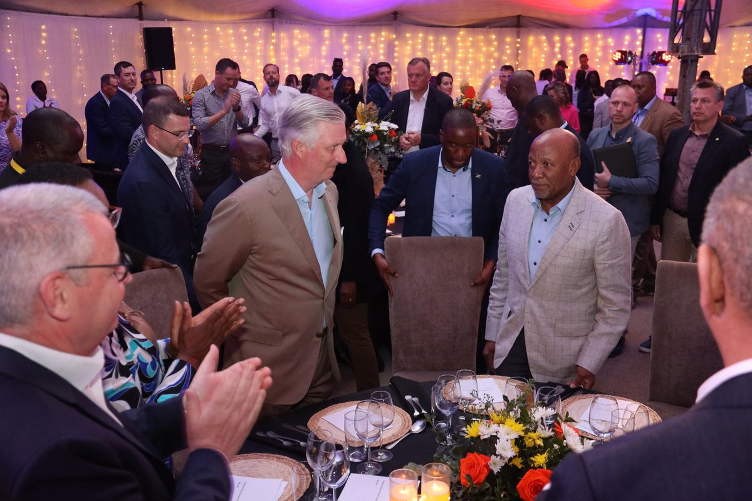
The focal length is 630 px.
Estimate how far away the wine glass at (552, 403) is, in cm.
205.1
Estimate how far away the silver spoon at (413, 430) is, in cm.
208.6
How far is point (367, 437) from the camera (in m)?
1.868
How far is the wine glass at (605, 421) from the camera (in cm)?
187.2
